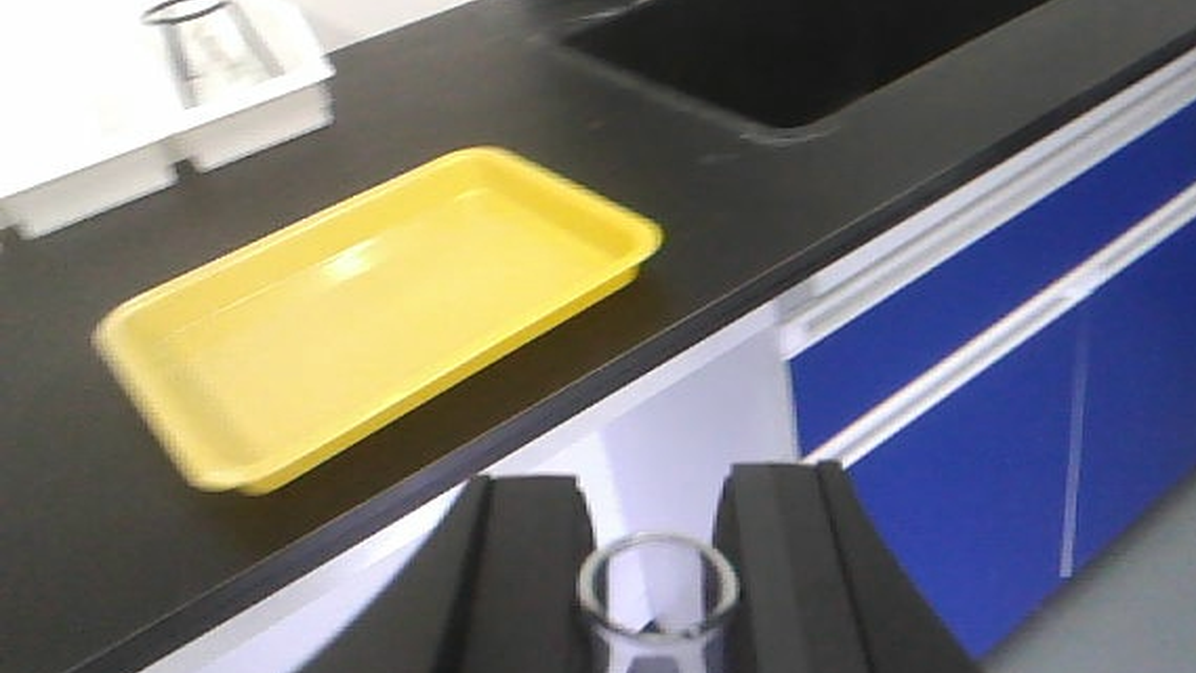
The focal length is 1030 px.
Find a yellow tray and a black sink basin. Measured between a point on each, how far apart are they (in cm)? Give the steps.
Yellow tray: pixel (291, 345), depth ≈ 72.8 cm
Black sink basin: pixel (820, 24), depth ≈ 139.7 cm
Gap across the image ≈ 62.7 cm
Depth gap = 139.7 - 72.8 = 66.9 cm
Straight-line distance = √(gap across the image² + depth gap²) = √(62.7² + 66.9²) = 91.7 cm
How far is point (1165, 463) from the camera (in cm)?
136.2
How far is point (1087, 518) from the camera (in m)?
1.275
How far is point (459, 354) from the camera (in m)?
0.634
